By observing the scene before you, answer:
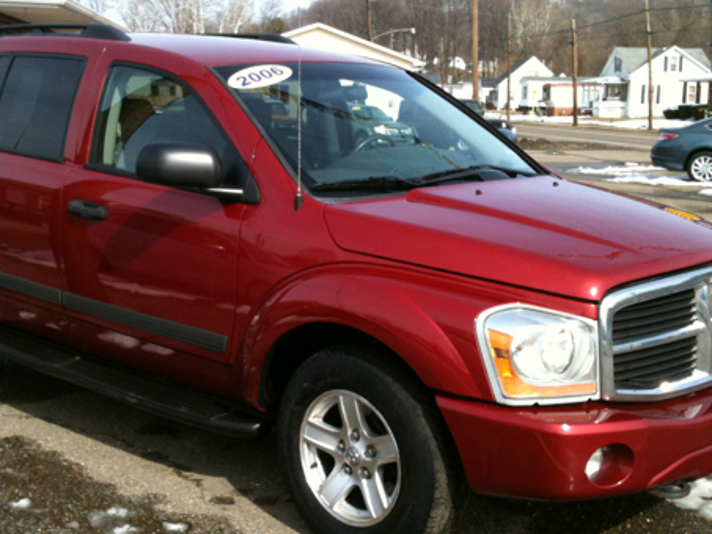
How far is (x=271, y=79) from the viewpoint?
12.8 feet

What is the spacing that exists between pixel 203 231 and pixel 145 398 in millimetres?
767

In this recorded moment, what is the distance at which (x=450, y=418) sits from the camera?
2924 mm

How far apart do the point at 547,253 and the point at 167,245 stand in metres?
1.56

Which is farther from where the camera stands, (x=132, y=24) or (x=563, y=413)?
(x=132, y=24)

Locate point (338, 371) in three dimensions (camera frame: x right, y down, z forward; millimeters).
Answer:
(-61, 363, 3202)

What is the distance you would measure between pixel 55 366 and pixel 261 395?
123cm

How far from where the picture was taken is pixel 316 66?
13.7ft

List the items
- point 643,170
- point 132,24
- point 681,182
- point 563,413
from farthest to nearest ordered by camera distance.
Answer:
point 132,24, point 643,170, point 681,182, point 563,413

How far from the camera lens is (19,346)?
178 inches

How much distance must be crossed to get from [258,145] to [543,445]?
62.4 inches

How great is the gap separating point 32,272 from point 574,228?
8.39 feet

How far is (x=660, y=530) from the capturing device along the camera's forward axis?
3.67m

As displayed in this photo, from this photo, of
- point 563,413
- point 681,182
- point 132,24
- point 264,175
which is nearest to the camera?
point 563,413

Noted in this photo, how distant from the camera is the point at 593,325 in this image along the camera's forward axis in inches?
111

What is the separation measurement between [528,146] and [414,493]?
3179 cm

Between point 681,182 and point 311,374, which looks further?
point 681,182

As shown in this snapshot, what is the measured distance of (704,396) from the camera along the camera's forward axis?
316cm

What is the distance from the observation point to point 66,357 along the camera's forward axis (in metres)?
4.31

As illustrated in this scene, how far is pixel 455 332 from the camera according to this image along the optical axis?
2.89 m

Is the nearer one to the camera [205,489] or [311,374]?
[311,374]

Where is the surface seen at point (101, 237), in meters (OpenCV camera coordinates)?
(-1.11, -0.13, 3.96)

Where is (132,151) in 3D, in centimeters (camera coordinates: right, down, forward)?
(-97, -50, 397)
